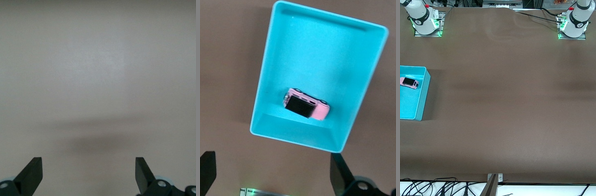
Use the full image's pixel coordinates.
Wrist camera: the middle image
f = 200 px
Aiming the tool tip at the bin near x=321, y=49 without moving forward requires 4.1 inches right and 4.4 inches up.
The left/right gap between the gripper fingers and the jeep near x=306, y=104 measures 2.5 inches right.
